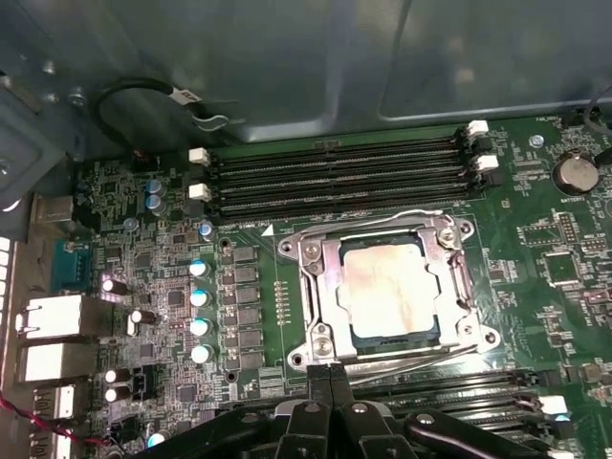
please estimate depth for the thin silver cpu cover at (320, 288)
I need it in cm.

18.6 cm

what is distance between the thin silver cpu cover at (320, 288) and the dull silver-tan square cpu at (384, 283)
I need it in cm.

3.1 cm

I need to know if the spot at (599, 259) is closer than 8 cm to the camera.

No

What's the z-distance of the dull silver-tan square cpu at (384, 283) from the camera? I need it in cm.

18.3 cm

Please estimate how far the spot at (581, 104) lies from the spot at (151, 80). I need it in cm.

22.8 cm

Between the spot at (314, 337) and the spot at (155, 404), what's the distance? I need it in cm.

8.1 cm

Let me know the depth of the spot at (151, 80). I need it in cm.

16.2 cm

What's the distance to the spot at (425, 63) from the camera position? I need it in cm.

17.0 cm

